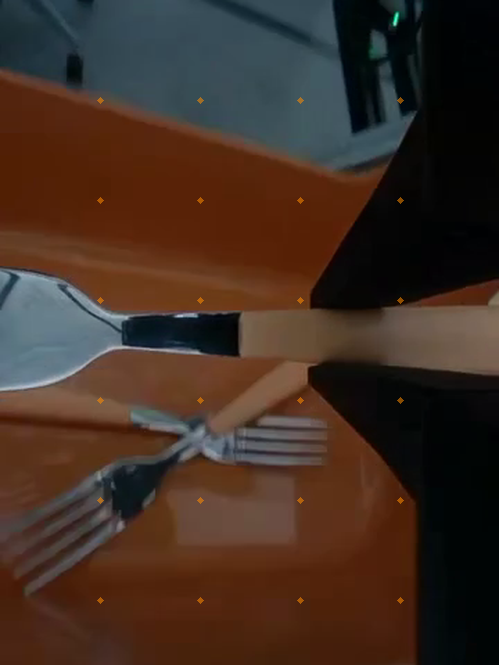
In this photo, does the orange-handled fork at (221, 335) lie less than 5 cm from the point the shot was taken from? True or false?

False.

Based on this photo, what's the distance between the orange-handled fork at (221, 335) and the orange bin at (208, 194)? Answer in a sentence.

I get 13.9 cm.

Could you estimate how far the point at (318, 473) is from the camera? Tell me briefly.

Maybe 22.7 cm.

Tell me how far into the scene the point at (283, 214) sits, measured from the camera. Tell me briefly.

About 23.0 cm.

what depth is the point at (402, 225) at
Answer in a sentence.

Its depth is about 6.4 cm.

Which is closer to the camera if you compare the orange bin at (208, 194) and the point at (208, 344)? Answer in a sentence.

The point at (208, 344) is nearer the lens.

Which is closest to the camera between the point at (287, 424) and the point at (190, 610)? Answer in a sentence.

Pretty sure it's the point at (190, 610).

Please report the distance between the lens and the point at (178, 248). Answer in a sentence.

I'd say 24.6 cm.

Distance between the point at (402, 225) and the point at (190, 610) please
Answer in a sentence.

That's roughly 18.0 cm.

